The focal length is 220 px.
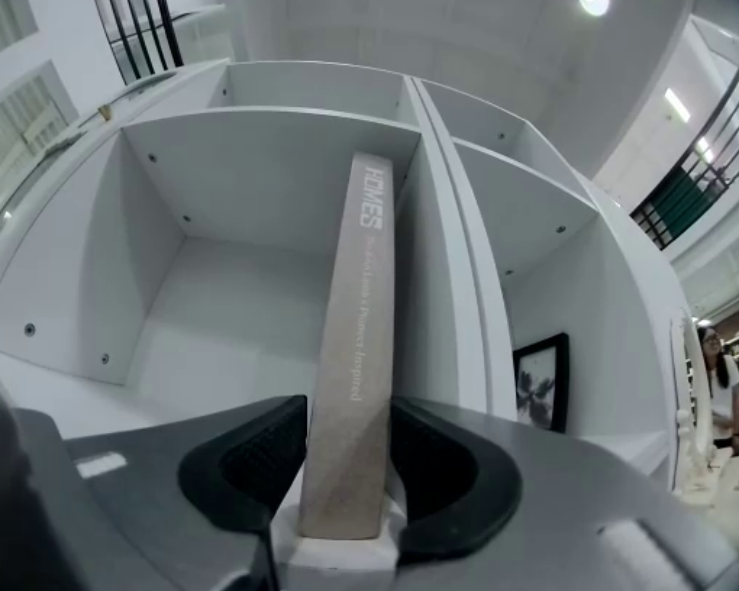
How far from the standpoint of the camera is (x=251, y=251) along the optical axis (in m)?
0.36

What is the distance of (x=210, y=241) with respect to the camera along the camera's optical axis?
0.35 meters

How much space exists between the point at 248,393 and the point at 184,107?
0.50 m

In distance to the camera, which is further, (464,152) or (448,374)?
(464,152)

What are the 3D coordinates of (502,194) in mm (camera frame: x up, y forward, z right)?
(128, 248, 175)

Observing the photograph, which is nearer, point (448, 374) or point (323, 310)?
point (448, 374)

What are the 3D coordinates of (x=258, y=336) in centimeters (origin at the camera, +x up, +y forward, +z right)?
(-6.5, 30.6, -16.7)

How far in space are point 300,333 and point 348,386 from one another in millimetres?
240

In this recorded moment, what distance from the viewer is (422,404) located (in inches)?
3.55

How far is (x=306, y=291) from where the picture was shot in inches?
13.87

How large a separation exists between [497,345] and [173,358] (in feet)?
1.33

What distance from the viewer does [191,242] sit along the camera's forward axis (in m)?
0.34

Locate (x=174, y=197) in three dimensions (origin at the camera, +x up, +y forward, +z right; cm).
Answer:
(15.8, 25.7, -31.5)

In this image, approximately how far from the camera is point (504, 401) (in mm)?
92

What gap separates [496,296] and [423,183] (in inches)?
4.66

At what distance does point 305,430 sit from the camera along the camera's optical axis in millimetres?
94

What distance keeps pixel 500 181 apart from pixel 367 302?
24.6cm

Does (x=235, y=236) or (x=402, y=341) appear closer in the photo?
(x=402, y=341)

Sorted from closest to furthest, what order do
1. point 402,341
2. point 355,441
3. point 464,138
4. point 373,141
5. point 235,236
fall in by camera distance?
point 355,441
point 402,341
point 373,141
point 235,236
point 464,138

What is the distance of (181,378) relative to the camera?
0.25 meters

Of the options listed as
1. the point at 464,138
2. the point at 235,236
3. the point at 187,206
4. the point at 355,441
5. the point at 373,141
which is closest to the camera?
the point at 355,441

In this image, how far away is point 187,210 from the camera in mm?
286

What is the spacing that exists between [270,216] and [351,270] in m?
0.26
